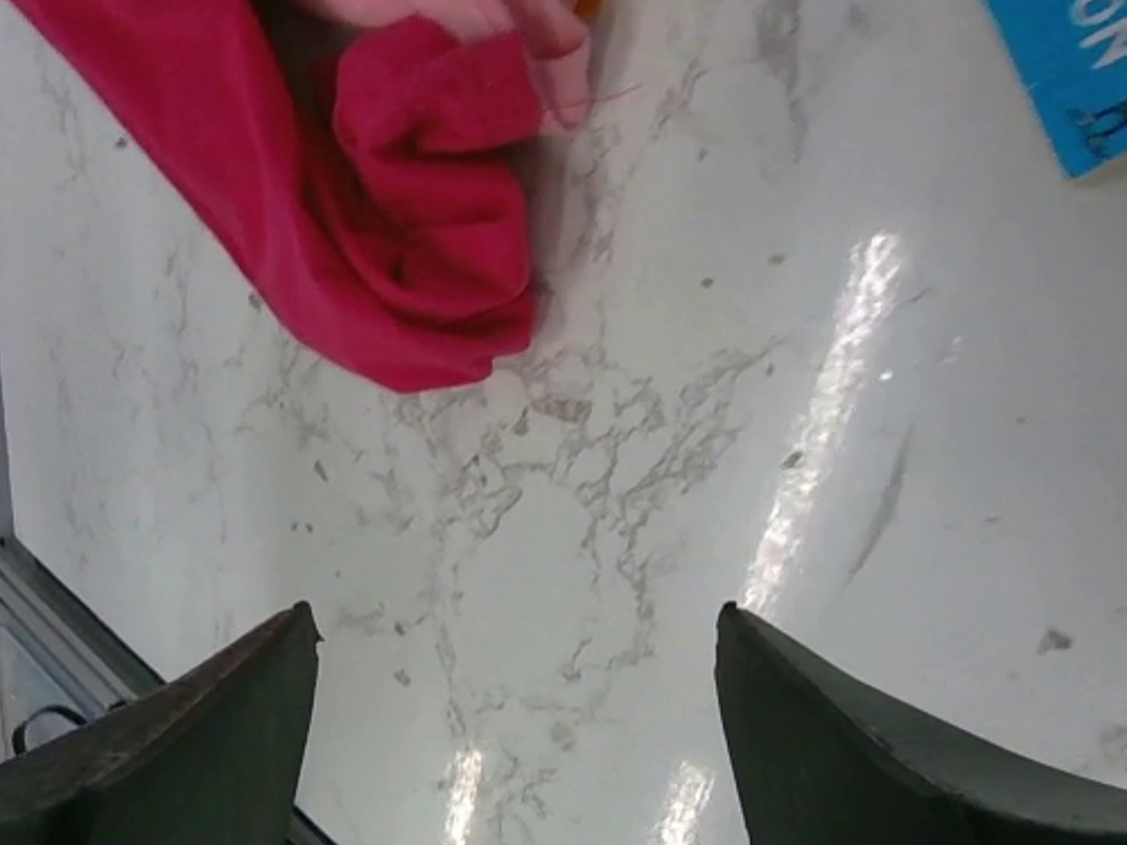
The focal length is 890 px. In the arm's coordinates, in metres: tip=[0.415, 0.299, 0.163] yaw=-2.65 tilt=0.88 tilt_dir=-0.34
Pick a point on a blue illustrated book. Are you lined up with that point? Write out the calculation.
Blue illustrated book: at (1123, 46)
Where the gripper would land if lowered vertically: (830, 473)
Offset right in the picture ≈ 0.064 m
Offset up in the picture ≈ 0.100 m
Picture right, in the arm's axes = (cos(yaw), sin(yaw)) = (cos(-2.65), sin(-2.65)) = (-0.882, -0.472)
Picture up, in the arm's axes = (-sin(yaw), cos(yaw)) = (0.472, -0.882)
Move = offset right × picture right + offset up × picture up = 0.064 × (-0.882, -0.472) + 0.100 × (0.472, -0.882) = (-0.009, -0.118) m
New position = tip + move = (0.415, 0.299) + (-0.009, -0.118) = (0.406, 0.181) m
Length of the move = √((-0.009)² + (-0.118)²) = 0.118 m
Lined up (within 0.02 m)? 0.118 ≥ 0.02, so no
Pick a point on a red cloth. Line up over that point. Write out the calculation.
Red cloth: at (380, 231)
Where the gripper would land if lowered vertically: (830, 473)
Offset right in the picture ≈ -0.133 m
Offset up in the picture ≈ 0.071 m
Picture right, in the arm's axes = (cos(yaw), sin(yaw)) = (cos(-2.65), sin(-2.65)) = (-0.882, -0.472)
Picture up, in the arm's axes = (-sin(yaw), cos(yaw)) = (0.472, -0.882)
Move = offset right × picture right + offset up × picture up = -0.133 × (-0.882, -0.472) + 0.071 × (0.472, -0.882) = (0.151, 0.000) m
New position = tip + move = (0.415, 0.299) + (0.151, 0.000) = (0.566, 0.299) m
Length of the move = √(0.151² + 0.000²) = 0.151 m
Lined up to begin with (within 0.02 m)? 0.151 ≥ 0.02, so no
